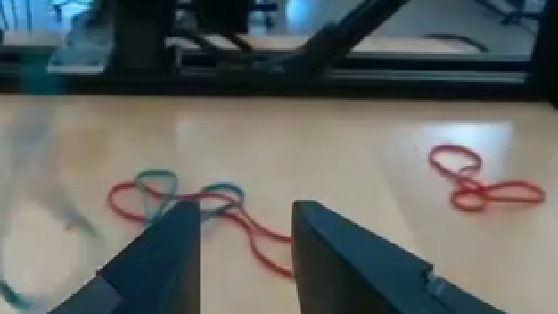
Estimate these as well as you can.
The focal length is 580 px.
### Could you estimate how much farther pixel (295, 113) is from the camera than pixel (343, 193)? [m] Digits only.
0.102

### Looking at this photo, what's the depth of pixel (544, 259)? [m] Digits only.
0.341

### Which object lies further away from the lens, pixel (501, 79) or pixel (289, 123)?
pixel (501, 79)

### How far is it from pixel (343, 193) over to pixel (544, 259)? [m] Digits only.
0.116

### What's the z-distance of pixel (65, 107) from the camera? [m] Digits only.
0.455

### Depth to pixel (24, 213), please. [m] Digits only.
0.327

